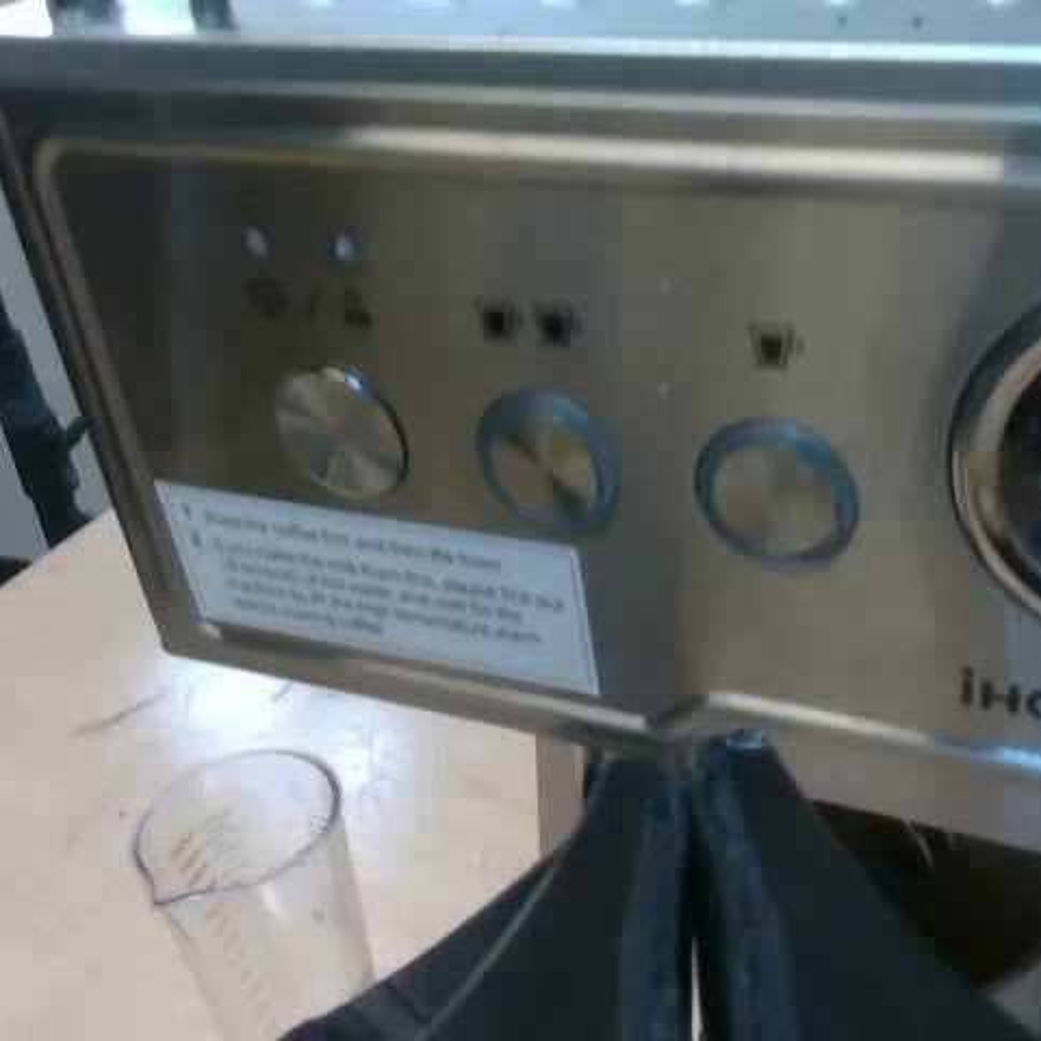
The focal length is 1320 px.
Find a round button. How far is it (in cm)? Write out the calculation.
Pixel: (341, 434)
Edges: (309, 372), (372, 498)
Size in pixels = √((372 − 309)² + (498 − 372)²) = 141 px
Physical size ≈ 1.9 cm
Depth = focal length × physical size ÷ size in pixels = 1320 × 1.9 ÷ 141 = 17.8 cm
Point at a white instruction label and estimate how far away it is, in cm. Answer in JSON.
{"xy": [476, 601], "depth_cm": 18.3}
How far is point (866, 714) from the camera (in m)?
0.17
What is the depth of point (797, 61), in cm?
13.1
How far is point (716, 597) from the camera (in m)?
0.17
